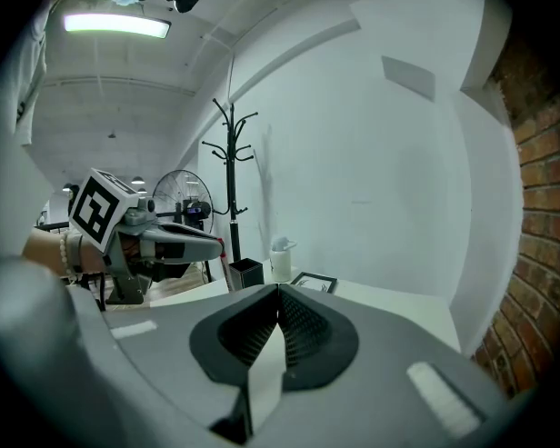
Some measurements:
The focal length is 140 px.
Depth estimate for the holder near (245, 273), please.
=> 400 mm.
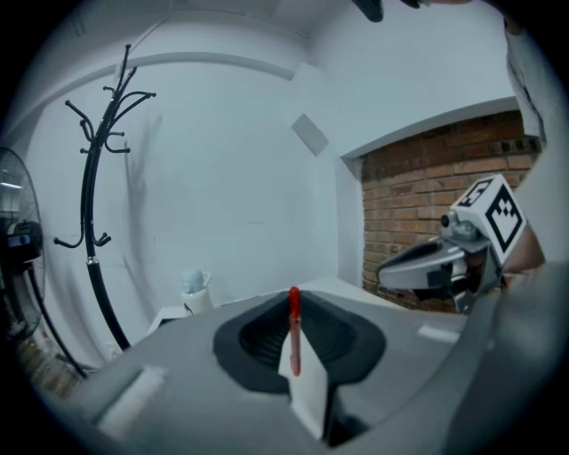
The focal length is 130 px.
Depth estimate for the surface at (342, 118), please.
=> 602 mm.
